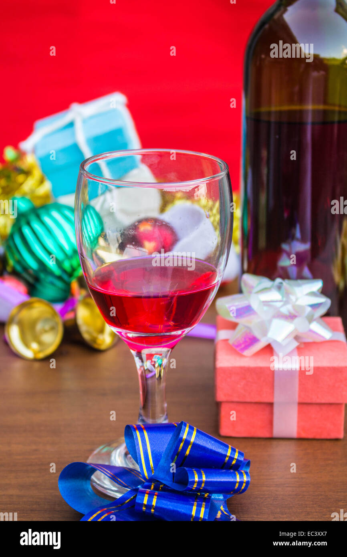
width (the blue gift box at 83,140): 7.0 centimeters
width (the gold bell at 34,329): 3.5 centimeters
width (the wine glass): 6.2 centimeters
